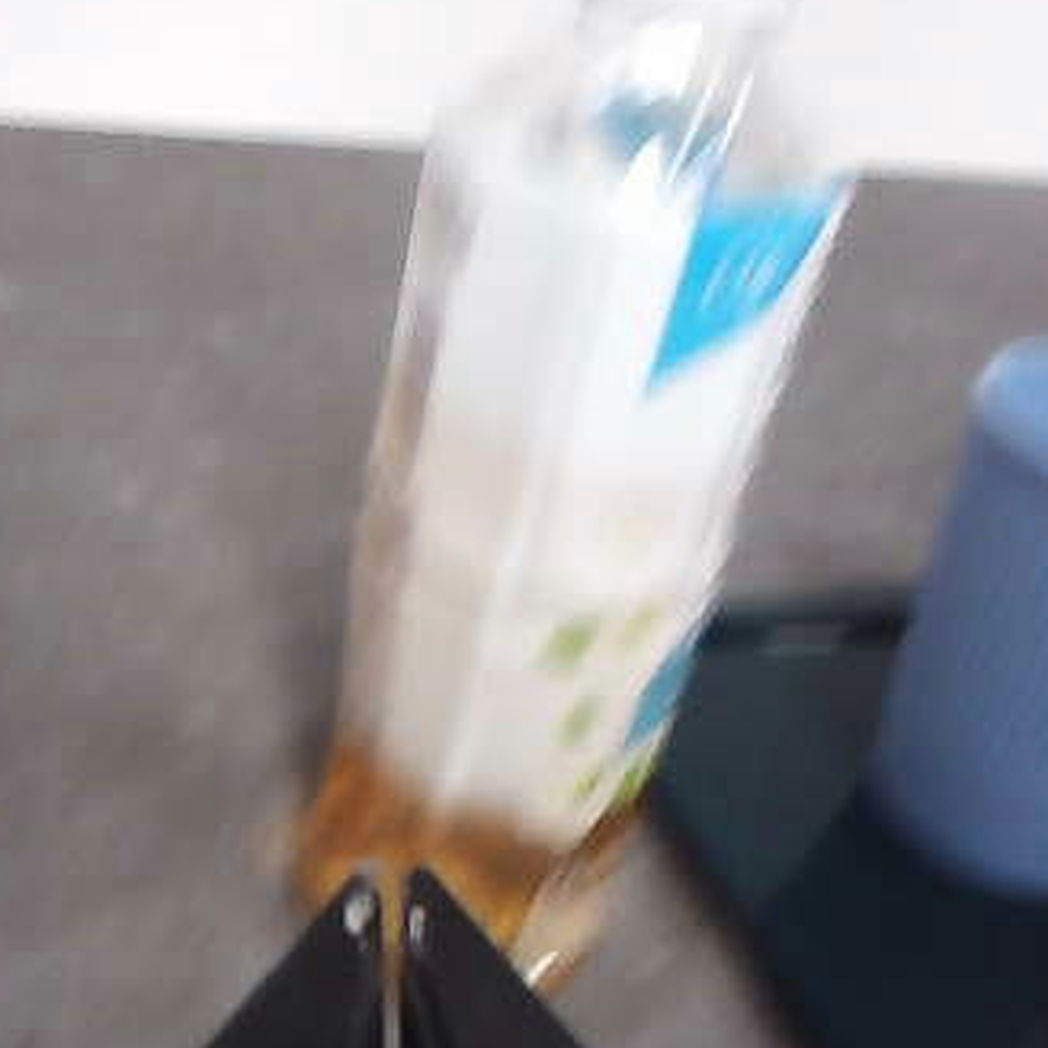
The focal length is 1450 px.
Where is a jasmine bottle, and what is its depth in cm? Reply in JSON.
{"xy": [578, 440], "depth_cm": 21.9}
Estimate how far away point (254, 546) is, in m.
0.423
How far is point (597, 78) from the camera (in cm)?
20.8
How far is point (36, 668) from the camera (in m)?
0.363
